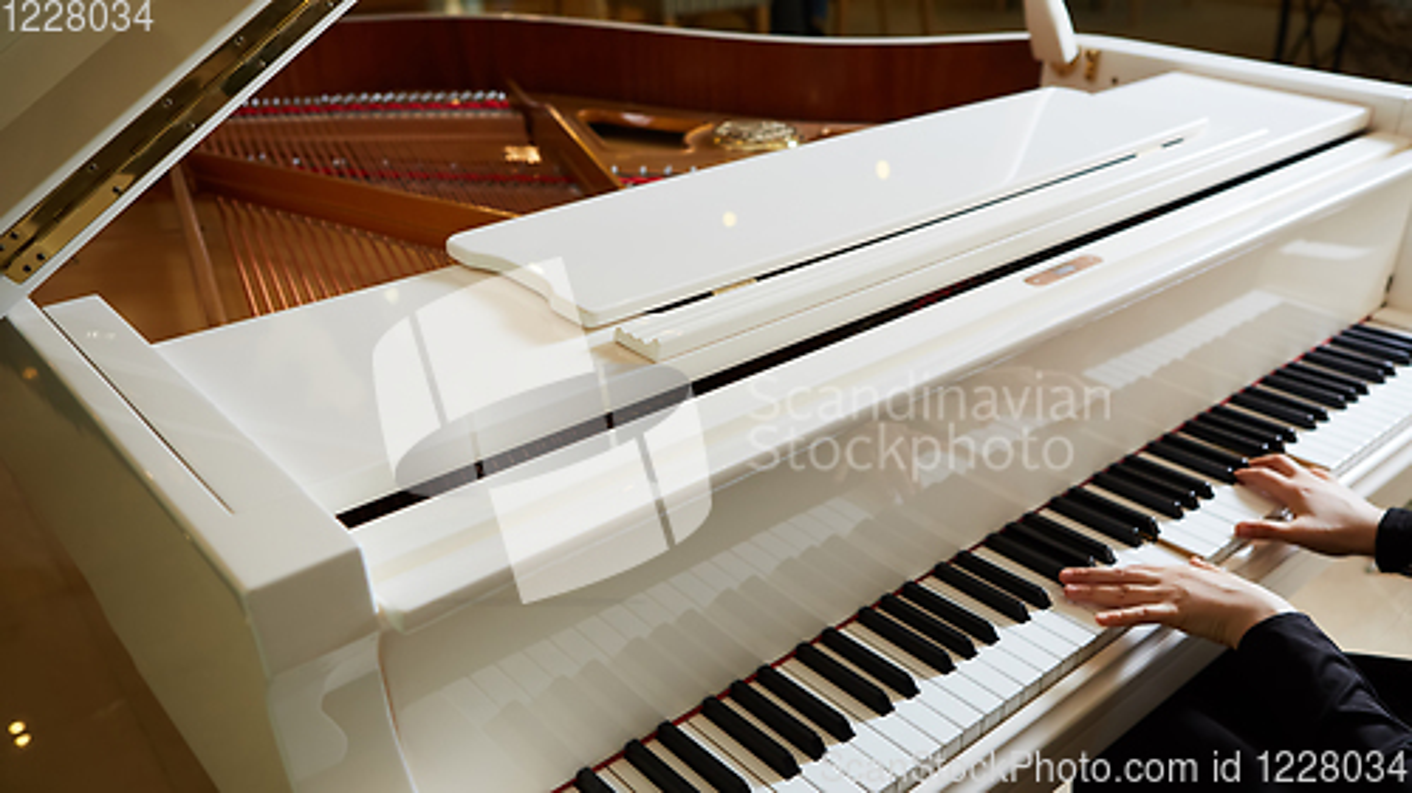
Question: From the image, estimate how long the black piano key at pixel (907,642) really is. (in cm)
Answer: Around 8.5 centimeters.

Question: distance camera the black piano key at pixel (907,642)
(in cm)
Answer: Around 112.8 centimeters.

